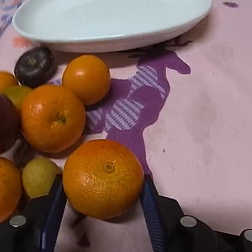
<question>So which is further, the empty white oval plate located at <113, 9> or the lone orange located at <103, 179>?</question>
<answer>the empty white oval plate</answer>
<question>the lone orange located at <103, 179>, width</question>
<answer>0.041 meters</answer>
